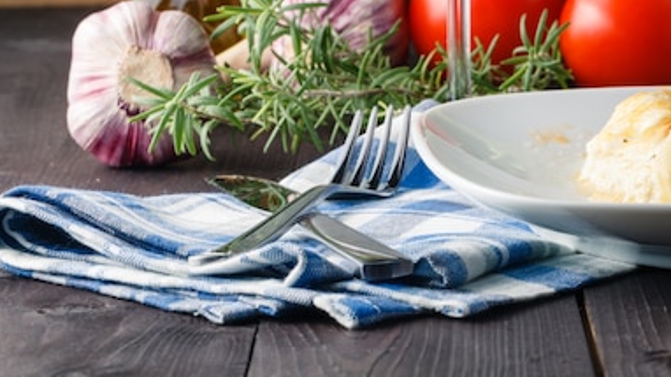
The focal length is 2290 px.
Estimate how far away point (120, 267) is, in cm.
76.6
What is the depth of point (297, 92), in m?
0.948
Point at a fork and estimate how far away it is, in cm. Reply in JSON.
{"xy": [339, 186], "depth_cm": 79.4}
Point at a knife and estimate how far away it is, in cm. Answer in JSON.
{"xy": [320, 227], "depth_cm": 76.3}
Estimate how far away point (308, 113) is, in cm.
93.4
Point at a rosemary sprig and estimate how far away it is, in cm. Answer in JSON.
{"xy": [320, 78], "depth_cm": 96.3}
